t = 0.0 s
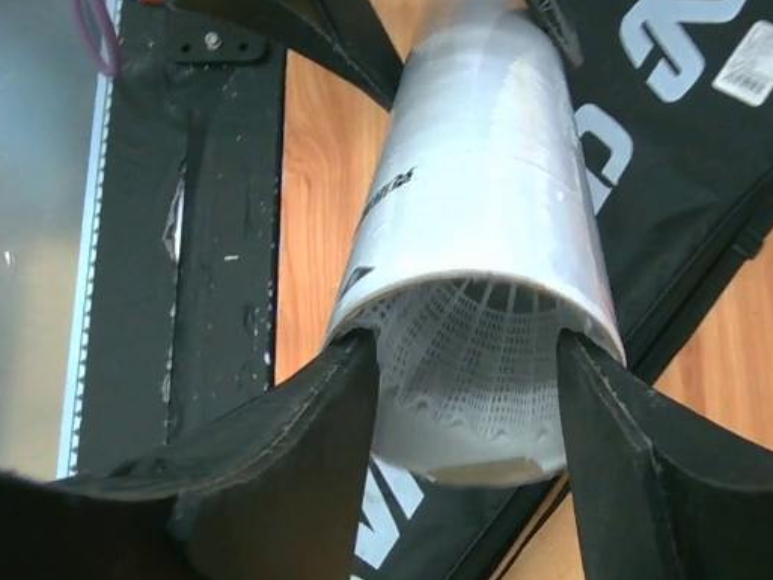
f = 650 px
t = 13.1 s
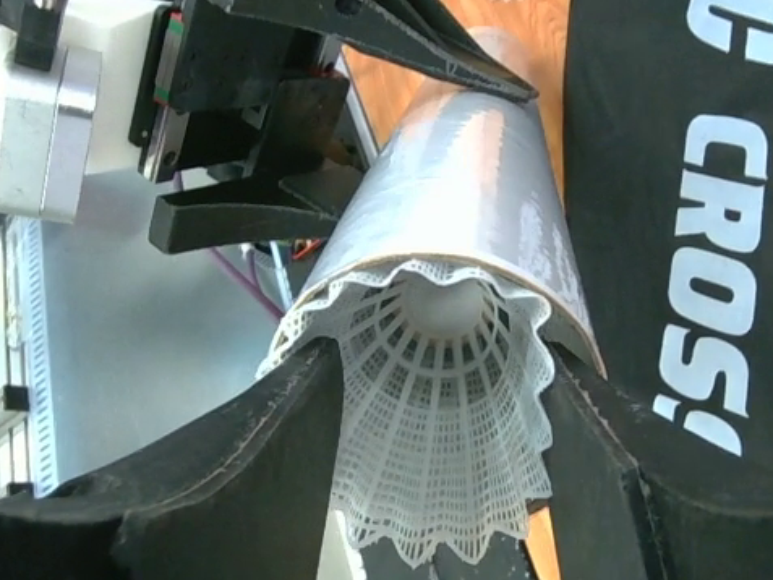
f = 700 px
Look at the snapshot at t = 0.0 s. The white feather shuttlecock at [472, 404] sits 0.8 inches from the gripper's fingertips.
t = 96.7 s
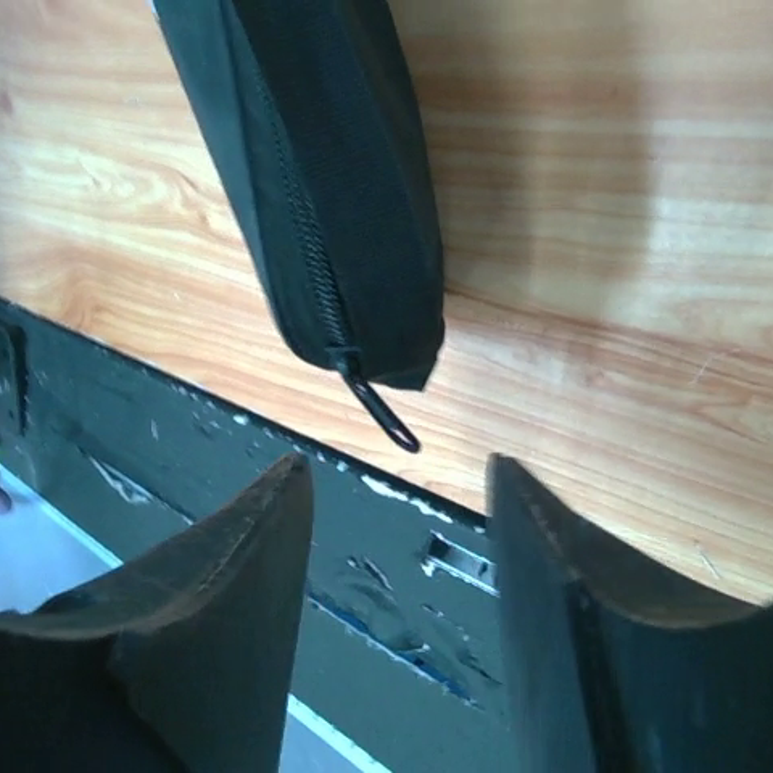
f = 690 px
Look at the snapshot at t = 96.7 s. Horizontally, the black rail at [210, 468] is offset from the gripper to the left.
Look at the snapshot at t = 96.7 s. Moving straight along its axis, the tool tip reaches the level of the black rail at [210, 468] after 3.4 inches.
